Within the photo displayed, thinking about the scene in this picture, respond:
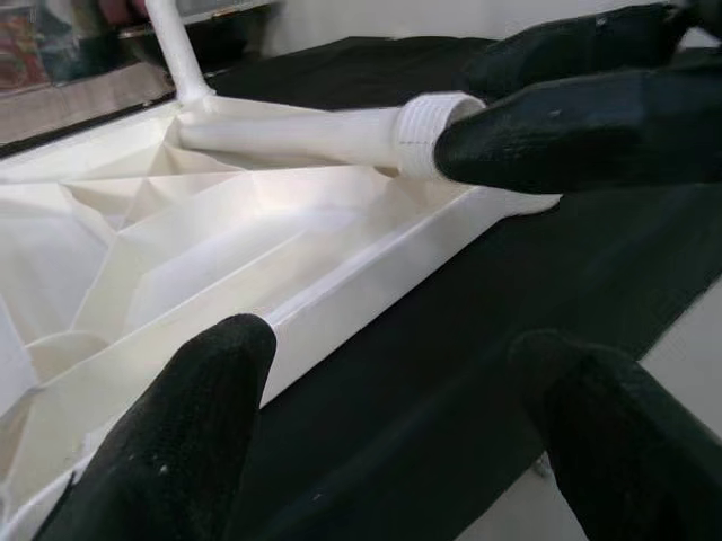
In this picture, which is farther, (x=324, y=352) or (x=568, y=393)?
(x=324, y=352)

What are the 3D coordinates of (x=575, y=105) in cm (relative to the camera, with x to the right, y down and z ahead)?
(4.1, -3.2, 8.9)

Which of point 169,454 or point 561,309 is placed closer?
point 169,454

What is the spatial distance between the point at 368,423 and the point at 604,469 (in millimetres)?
111

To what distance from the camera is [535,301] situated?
8.16 inches

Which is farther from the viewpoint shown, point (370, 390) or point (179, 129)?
point (179, 129)

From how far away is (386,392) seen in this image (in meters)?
0.180

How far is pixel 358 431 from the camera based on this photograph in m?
0.170

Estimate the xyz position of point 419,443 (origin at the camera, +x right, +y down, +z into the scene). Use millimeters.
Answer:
(20, 67, 172)

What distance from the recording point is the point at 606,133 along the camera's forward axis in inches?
3.42

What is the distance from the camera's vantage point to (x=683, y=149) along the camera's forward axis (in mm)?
85

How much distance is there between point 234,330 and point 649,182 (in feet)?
0.281

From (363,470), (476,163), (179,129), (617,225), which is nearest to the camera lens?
(476,163)

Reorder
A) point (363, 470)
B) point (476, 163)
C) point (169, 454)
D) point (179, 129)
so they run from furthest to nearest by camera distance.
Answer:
1. point (179, 129)
2. point (363, 470)
3. point (476, 163)
4. point (169, 454)

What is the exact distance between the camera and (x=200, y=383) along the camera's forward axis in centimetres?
6.9

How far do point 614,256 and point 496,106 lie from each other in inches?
6.27

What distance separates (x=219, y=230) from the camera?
11.37 inches

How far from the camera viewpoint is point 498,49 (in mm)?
167

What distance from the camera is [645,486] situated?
6.2 centimetres

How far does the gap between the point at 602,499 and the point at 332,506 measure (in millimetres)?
107

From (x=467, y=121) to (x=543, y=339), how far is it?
5.3cm

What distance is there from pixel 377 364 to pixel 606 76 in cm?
13.4

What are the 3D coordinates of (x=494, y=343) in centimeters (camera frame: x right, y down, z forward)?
(5.4, 3.2, 19.3)
